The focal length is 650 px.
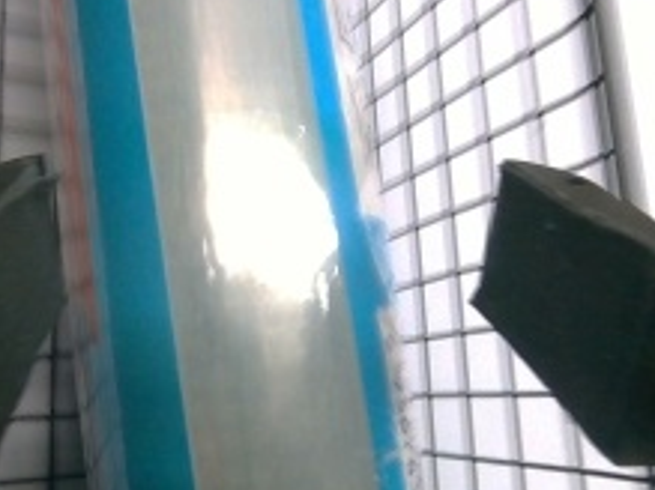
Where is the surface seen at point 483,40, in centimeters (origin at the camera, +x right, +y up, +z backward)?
(5.0, 6.8, -22.5)

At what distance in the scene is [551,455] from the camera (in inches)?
7.94

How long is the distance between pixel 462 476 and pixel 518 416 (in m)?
0.03

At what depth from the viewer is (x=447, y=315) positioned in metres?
0.19

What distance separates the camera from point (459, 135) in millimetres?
211

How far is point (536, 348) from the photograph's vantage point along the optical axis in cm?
10.0

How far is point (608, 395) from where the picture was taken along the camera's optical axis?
88 millimetres

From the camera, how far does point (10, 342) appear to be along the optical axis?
0.261 feet

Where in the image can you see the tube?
(246, 276)

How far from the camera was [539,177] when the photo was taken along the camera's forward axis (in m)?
0.10

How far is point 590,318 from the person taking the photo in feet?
0.30

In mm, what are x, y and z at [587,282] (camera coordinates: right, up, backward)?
(34, -5, -91)
